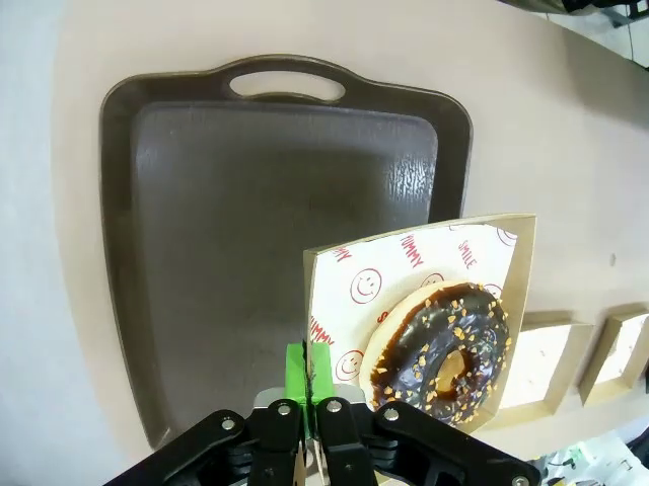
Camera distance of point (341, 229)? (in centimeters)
30.3 centimeters
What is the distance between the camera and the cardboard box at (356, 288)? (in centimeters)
16.1 centimeters
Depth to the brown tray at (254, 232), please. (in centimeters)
29.8 centimeters
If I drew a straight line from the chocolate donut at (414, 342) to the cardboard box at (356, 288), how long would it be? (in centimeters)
3.9 centimeters
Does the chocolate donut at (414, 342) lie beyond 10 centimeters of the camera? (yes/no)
yes
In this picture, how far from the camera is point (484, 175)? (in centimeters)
30.3 centimeters
